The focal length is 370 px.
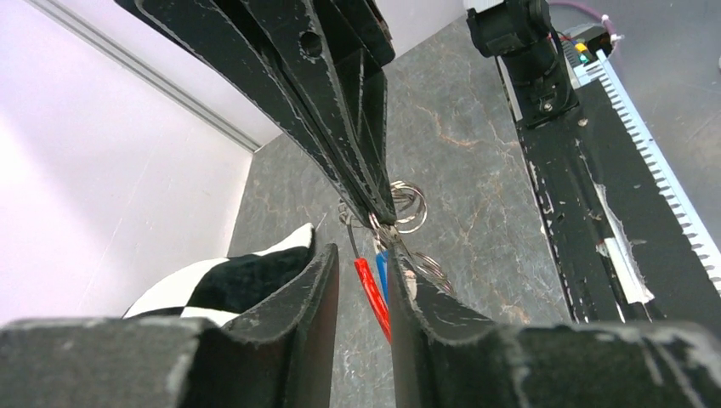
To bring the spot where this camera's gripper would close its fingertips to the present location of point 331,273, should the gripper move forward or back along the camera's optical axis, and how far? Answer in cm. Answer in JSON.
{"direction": "back", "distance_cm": 3.5}

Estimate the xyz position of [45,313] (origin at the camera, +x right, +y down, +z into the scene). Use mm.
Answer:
(-544, 183, 616)

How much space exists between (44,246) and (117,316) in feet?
0.580

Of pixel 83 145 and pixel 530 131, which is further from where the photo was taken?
pixel 83 145

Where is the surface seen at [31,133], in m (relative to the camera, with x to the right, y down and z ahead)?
(-0.628, -0.134, 0.681)

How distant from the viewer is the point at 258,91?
5.42 inches

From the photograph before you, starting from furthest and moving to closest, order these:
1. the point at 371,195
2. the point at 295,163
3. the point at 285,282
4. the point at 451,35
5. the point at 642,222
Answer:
the point at 295,163, the point at 451,35, the point at 285,282, the point at 642,222, the point at 371,195

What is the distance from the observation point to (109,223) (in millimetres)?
739

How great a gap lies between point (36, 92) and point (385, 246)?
882 millimetres

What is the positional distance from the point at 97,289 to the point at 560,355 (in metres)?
0.853

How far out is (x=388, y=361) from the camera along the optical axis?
47.5cm

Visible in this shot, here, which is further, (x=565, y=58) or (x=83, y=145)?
(x=83, y=145)

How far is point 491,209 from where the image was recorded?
1.593 feet

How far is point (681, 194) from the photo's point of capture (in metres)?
0.358

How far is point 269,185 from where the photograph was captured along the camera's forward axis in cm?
91.8

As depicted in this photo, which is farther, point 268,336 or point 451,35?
point 451,35

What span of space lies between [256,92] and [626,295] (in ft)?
1.246

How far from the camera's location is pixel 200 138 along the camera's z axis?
979mm

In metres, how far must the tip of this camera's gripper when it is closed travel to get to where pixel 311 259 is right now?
0.531

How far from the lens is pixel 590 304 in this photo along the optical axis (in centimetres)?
36.3

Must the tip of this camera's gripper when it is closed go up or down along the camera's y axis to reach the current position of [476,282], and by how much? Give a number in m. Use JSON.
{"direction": "down", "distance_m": 0.077}

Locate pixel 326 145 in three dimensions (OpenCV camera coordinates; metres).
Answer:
(-0.016, -0.024, 0.147)

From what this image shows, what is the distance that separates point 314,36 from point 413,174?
49.3 cm

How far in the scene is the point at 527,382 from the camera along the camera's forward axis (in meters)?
0.030

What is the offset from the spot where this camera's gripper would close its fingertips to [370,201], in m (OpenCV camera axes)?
(0.004, -0.020, 0.007)

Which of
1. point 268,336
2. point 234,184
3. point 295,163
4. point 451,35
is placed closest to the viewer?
point 268,336

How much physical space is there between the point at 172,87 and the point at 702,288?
42.28 inches
